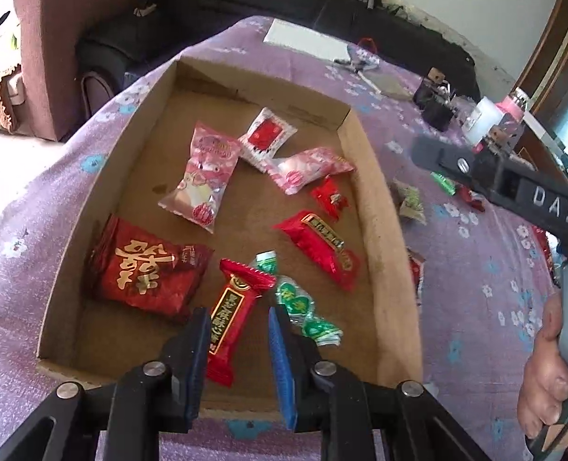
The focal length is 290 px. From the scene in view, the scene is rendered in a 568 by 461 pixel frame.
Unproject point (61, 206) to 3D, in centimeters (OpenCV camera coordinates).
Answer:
(-15.5, -1.9, 16.0)

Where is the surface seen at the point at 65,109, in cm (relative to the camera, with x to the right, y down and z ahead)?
(-100.4, -59.4, 100.1)

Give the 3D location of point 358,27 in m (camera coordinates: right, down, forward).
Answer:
(0.430, -1.049, 1.217)

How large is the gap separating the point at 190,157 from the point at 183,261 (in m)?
0.09

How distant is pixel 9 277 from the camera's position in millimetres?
119

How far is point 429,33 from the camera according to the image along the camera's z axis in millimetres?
1255

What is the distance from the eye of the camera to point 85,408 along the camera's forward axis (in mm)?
55

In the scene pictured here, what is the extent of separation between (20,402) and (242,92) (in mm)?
337

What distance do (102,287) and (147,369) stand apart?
0.09 metres

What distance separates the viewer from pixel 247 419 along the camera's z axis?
0.10 metres

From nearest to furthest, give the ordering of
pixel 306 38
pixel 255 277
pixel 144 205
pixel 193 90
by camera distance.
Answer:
pixel 255 277
pixel 144 205
pixel 193 90
pixel 306 38

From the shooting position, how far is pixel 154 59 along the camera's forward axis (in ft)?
3.35

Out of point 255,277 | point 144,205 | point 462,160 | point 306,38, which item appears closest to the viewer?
point 462,160

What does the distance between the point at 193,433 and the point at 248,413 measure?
0.04m

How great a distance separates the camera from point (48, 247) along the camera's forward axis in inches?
5.56

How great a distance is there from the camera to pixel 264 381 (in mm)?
151

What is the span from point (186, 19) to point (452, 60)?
1498 millimetres

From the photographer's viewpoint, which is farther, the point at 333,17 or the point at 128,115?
the point at 333,17

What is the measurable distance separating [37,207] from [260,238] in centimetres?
16.8

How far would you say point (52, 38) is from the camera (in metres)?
0.68

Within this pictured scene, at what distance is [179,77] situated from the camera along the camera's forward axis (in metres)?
0.27

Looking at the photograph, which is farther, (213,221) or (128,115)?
(128,115)

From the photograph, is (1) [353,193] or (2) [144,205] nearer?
(2) [144,205]
